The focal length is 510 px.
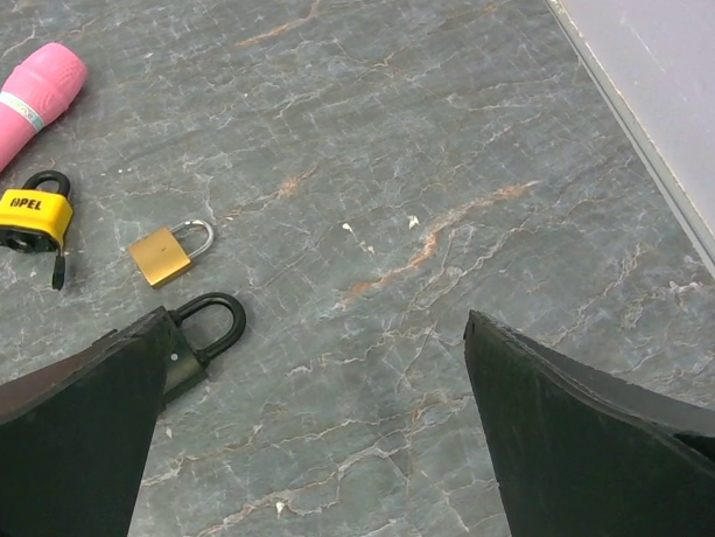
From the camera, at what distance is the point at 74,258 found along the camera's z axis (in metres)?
0.34

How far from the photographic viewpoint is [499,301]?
1.112 ft

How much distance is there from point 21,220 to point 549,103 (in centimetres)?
41.1

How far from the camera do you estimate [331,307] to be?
0.33 metres

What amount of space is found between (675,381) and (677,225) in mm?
116

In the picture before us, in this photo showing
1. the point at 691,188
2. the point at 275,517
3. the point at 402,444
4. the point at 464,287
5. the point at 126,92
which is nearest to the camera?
the point at 275,517

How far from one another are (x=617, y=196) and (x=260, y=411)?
0.967 feet

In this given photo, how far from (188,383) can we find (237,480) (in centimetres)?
6.2

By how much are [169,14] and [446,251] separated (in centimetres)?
35.3

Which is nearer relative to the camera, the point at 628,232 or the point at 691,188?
the point at 628,232

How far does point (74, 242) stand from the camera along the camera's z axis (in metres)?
0.35

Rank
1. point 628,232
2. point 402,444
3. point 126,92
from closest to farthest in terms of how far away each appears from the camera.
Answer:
point 402,444 < point 628,232 < point 126,92

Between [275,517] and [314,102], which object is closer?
[275,517]

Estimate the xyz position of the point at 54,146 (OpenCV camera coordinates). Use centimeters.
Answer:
(-24.8, -10.0, 39.1)

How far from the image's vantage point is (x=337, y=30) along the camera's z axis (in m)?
0.46

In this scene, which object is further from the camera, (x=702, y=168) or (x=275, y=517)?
(x=702, y=168)

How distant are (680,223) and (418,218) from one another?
184mm

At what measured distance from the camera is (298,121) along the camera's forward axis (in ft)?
1.34

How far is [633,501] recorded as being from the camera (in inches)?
2.85

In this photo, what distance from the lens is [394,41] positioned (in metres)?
0.45

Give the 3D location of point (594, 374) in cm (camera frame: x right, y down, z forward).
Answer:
(4.6, 2.0, 10.1)

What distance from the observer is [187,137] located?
0.40 metres

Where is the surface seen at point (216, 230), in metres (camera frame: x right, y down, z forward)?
(-0.103, -0.027, 0.358)
